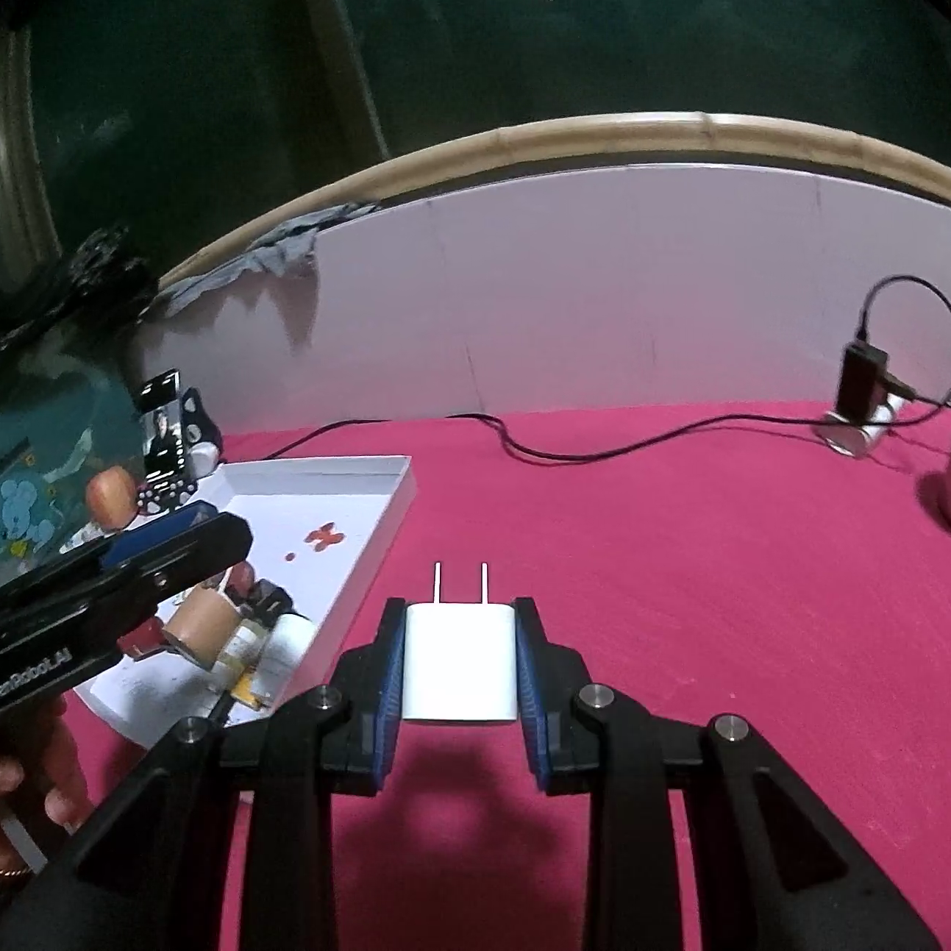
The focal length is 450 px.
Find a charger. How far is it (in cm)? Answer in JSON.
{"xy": [461, 646], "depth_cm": 10.2}
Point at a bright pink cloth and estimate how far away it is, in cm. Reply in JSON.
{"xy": [759, 574], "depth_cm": 24.9}
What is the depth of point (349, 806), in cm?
19.8
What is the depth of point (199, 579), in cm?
13.5
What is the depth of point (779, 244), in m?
0.303
